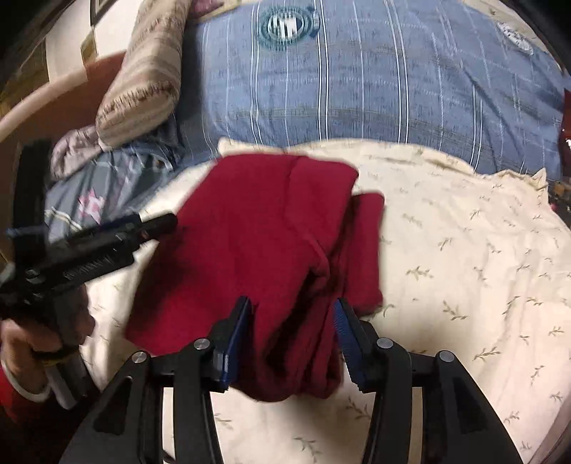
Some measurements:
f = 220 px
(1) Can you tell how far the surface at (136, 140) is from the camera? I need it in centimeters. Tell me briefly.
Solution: That's 40.5 centimeters.
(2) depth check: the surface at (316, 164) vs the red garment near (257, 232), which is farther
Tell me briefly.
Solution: My answer is the surface at (316, 164).
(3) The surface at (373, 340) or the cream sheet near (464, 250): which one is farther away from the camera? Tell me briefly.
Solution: The cream sheet near (464, 250) is the farther one.
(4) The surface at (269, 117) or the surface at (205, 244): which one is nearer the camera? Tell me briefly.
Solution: The closer one is the surface at (205, 244).
